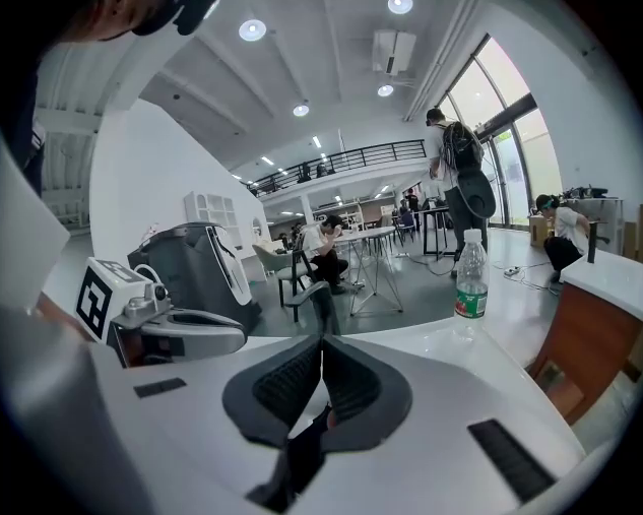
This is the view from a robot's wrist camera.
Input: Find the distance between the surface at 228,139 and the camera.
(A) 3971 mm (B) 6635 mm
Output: A
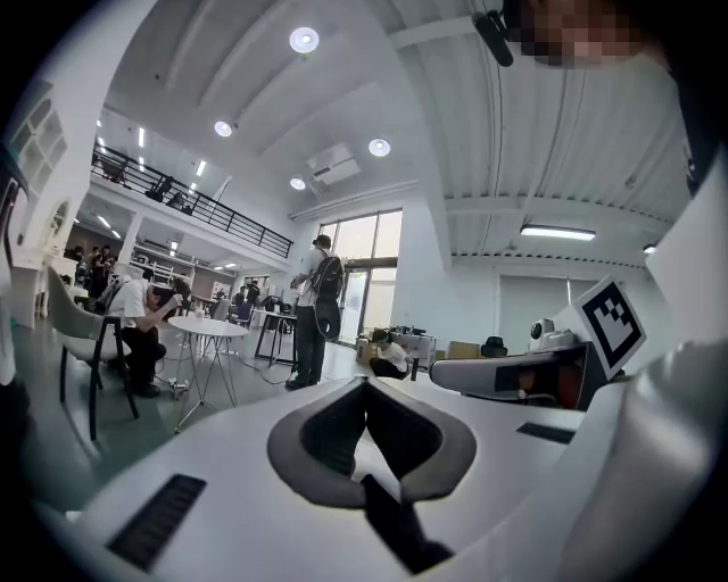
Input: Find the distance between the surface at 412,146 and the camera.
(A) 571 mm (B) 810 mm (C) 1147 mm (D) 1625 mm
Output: C
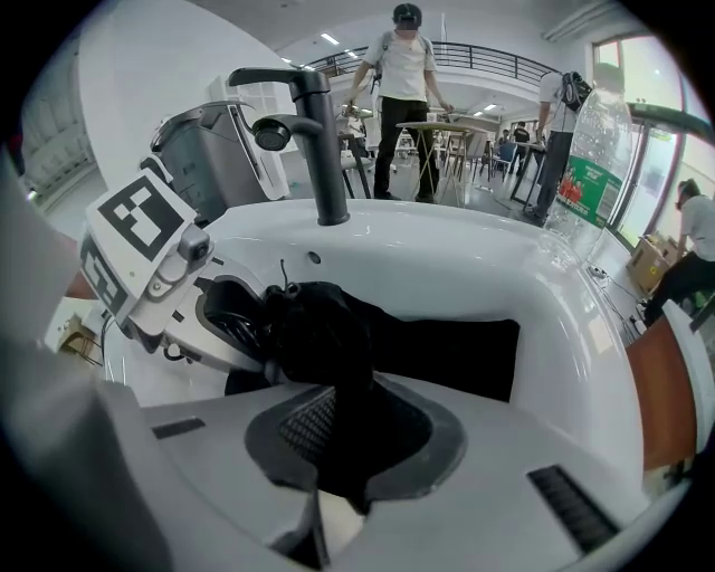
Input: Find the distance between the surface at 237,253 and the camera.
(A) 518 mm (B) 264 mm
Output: B
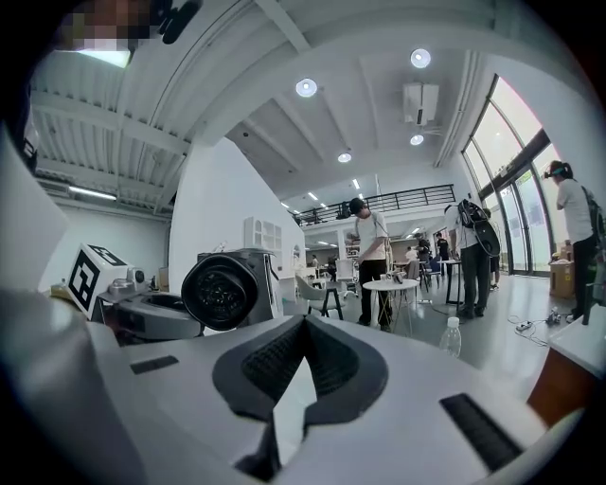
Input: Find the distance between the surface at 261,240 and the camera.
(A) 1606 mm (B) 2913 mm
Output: B
